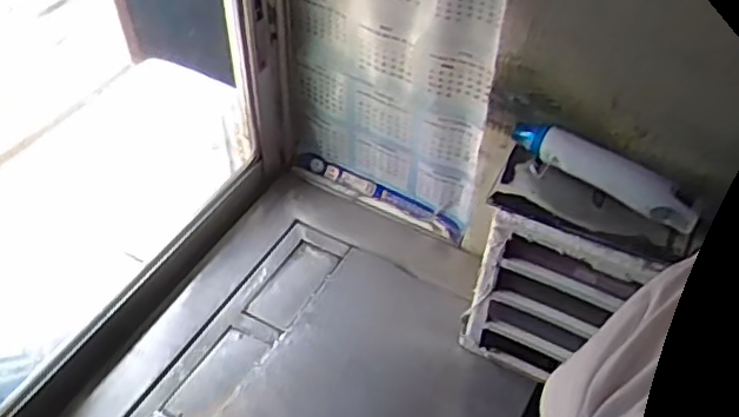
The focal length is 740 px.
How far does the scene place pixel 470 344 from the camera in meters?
0.985

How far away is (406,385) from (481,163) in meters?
0.307

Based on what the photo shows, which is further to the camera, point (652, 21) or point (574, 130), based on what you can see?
point (574, 130)

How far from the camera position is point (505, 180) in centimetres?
85.7

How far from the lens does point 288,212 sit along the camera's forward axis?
1.138 m

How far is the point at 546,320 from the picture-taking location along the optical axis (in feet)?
2.887

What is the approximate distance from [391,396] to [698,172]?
460mm

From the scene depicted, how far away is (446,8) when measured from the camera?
89.1 centimetres

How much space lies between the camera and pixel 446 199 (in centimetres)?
109.1

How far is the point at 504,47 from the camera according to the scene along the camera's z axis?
84.3 cm

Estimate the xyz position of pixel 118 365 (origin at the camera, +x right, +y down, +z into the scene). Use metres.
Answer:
(-0.325, 0.203, 0.959)

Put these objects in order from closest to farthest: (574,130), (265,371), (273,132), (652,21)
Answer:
(652,21)
(574,130)
(265,371)
(273,132)

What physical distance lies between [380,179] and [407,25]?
28.4cm

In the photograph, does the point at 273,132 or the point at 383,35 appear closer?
the point at 383,35

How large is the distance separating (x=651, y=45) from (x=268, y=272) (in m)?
0.585

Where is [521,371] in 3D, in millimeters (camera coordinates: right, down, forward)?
(198, 212, 962)

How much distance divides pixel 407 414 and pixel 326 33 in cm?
52.0

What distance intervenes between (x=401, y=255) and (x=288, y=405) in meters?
0.288

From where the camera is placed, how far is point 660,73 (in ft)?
2.568

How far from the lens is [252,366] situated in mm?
964

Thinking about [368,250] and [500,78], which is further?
[368,250]

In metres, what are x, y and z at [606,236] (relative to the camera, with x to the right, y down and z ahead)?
(0.254, 0.030, 0.794)

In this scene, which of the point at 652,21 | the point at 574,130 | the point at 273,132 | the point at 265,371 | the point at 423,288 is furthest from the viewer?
the point at 273,132
